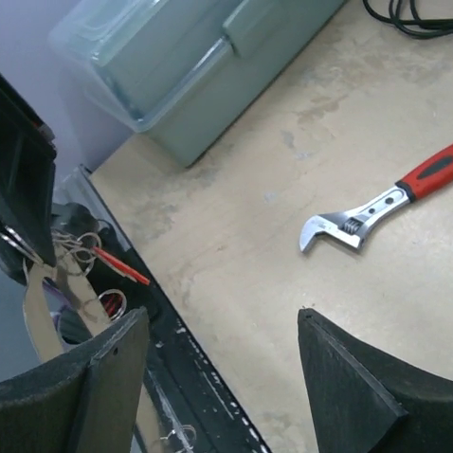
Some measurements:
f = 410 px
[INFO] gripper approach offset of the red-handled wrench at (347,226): 0.221 m
